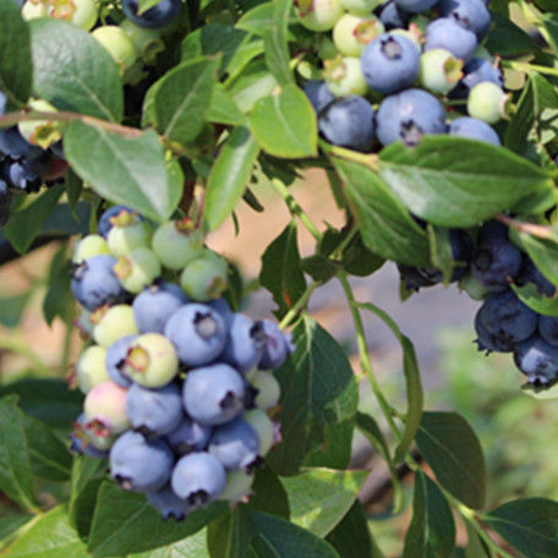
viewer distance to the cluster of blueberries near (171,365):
34.3 centimetres
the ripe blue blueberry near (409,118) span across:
1.6 centimetres
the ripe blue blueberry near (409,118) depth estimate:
35.0 centimetres
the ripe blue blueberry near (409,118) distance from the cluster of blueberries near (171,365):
7.4 centimetres
